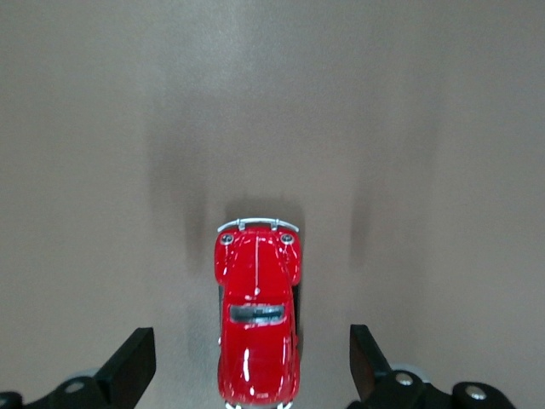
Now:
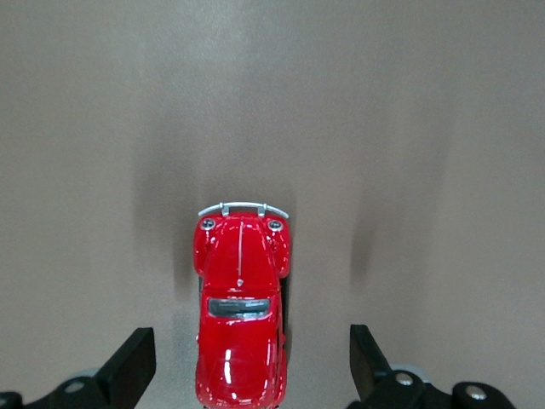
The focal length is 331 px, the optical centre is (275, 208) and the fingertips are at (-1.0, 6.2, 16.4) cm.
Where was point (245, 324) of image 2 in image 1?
[262, 328]
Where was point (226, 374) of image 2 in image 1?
[245, 372]
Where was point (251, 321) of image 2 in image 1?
[268, 325]
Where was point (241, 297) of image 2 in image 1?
[258, 304]
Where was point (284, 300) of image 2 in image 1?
[296, 304]
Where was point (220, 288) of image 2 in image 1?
[239, 296]
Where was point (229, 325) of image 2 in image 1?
[247, 329]
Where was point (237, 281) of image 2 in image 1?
[254, 290]
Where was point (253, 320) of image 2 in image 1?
[269, 325]
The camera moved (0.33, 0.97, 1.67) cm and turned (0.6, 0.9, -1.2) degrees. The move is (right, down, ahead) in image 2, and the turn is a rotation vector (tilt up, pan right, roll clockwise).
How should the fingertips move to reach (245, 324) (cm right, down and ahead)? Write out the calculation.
In image 1: (262, 328)
Lens distortion: small
Corrected for the turn = (262, 328) rotated by (-0.6, -0.9, 1.2) degrees = (254, 332)
Disparity in x = 254 - 245 = 9 px, too small to triangulate
Depth by eye: about 14.6 cm
Right of the camera = (x - centre x) * depth / focal length = (245 - 275) * 14.6 / 331 = -1.3 cm
Down from the camera = (y - centre y) * depth / focal length = (324 - 208) * 14.6 / 331 = 5.1 cm
Offset = (right, down, depth) - fingertips = (-1.3, 5.1, 14.6) - (-1.0, 6.2, 16.4) = (-0.3, -1.1, -1.8) cm
Would closing now pinch that exact spot? maybe
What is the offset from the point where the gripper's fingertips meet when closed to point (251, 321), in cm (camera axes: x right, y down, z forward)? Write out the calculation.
In image 1: (268, 325)
Lens distortion: small
Corrected for the turn = (268, 325) rotated by (-0.6, -0.9, 1.2) degrees = (260, 329)
Disparity in x = 260 - 251 = 9 px, too small to triangulate
Depth by eye: about 14.6 cm
Right of the camera = (x - centre x) * depth / focal length = (251 - 275) * 14.6 / 331 = -1.1 cm
Down from the camera = (y - centre y) * depth / focal length = (321 - 208) * 14.6 / 331 = 5.0 cm
Offset = (right, down, depth) - fingertips = (-1.1, 5.0, 14.6) - (-1.0, 6.2, 16.4) = (-0.1, -1.2, -1.8) cm
Would closing now pinch that exact spot? maybe
